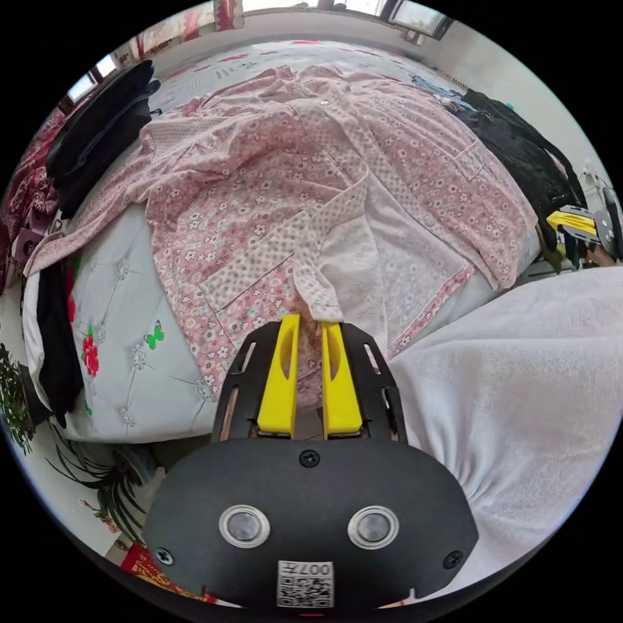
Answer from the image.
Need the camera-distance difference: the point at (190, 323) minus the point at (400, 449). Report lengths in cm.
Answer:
15.6 cm
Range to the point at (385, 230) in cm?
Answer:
22.2 cm
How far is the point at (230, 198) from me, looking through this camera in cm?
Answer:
21.6 cm
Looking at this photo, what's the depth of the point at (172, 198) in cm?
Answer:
19.2 cm
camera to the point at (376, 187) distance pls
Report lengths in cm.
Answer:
21.5 cm
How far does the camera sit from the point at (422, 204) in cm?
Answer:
22.8 cm
